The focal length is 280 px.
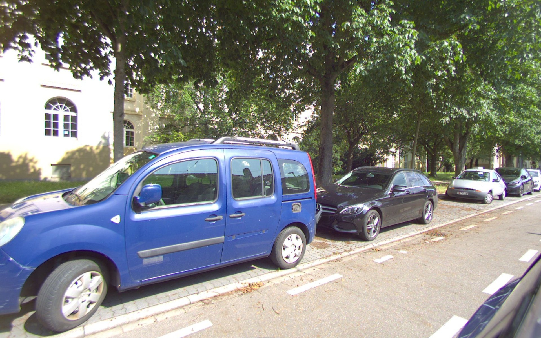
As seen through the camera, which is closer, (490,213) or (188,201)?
(188,201)

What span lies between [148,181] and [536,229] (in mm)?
8935

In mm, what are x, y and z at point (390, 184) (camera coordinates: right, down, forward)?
(2834, 421, 6417)

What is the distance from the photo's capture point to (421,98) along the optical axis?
1576 cm

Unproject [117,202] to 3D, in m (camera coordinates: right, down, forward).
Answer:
(-1.46, 0.34, 2.74)

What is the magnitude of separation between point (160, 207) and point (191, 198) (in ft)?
1.93

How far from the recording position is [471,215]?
8.93 meters

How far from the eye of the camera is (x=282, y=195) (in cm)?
400

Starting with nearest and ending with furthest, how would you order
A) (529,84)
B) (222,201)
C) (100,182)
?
(100,182)
(222,201)
(529,84)

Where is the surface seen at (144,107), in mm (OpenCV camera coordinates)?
(-10710, -4893, 24517)

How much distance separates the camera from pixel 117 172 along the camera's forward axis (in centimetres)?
394

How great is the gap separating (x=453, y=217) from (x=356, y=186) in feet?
13.9

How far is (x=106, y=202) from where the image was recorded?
2664 mm

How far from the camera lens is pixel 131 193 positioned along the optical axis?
2.79 metres

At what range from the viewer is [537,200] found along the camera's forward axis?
13059mm

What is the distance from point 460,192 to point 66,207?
14194 mm

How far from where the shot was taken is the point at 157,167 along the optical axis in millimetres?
3034

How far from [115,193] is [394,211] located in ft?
18.6

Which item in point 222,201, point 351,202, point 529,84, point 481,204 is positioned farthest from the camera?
point 529,84

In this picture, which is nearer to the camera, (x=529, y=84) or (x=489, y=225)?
(x=489, y=225)

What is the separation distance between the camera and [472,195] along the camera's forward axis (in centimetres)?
1197

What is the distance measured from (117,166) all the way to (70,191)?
637mm

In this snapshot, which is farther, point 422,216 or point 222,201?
point 422,216
